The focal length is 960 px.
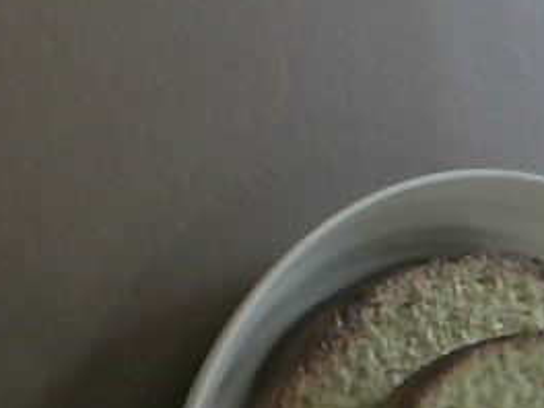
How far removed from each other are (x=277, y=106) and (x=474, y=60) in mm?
73

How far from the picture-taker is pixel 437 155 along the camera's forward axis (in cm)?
27.9

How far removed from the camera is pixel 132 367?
22.0 cm

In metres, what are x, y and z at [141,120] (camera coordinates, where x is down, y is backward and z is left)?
(-0.020, -0.234, 0.032)

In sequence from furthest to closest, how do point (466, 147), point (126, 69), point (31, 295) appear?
1. point (466, 147)
2. point (126, 69)
3. point (31, 295)

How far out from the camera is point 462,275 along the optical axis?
9.73 inches

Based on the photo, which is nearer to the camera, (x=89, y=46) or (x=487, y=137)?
(x=89, y=46)

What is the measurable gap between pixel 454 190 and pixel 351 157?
3.1 centimetres

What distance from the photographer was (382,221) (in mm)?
236

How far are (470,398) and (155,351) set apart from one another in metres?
0.069

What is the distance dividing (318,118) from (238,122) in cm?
2.5

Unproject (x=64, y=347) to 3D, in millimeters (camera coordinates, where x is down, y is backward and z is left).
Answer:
(32, -213, 46)

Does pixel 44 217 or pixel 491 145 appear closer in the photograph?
pixel 44 217

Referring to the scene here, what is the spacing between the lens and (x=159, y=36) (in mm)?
242

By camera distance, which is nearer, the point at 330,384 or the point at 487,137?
the point at 330,384

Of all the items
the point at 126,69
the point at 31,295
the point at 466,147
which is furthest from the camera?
the point at 466,147

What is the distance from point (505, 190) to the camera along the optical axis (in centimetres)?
25.4

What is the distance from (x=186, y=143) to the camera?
239 mm

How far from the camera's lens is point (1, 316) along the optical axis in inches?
8.15

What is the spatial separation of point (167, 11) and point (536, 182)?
0.339 feet

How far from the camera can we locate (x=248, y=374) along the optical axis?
22.1 centimetres

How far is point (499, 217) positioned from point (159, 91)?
9.4 cm

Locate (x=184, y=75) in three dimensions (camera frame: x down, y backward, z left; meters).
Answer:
(-0.033, -0.243, 0.022)
